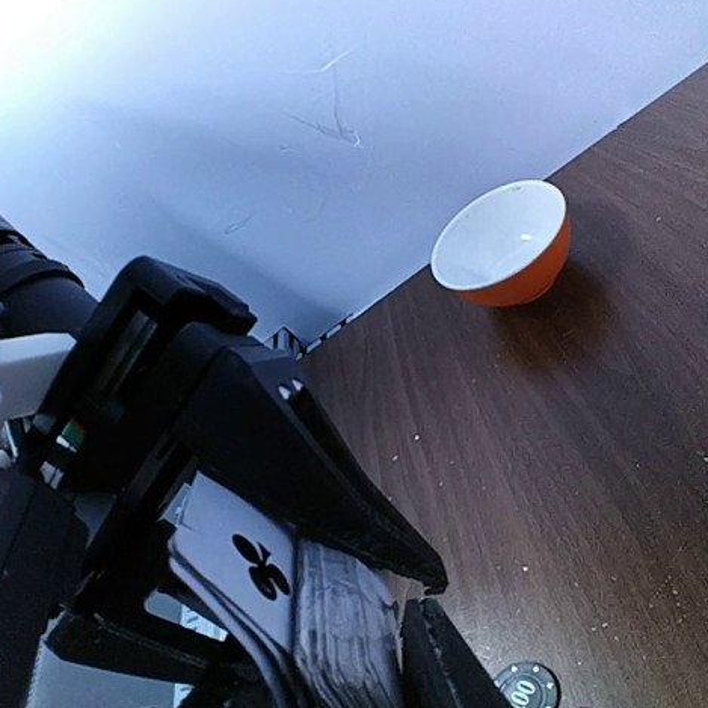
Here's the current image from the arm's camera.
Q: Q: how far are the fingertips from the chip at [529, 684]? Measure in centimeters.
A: 18.5 centimeters.
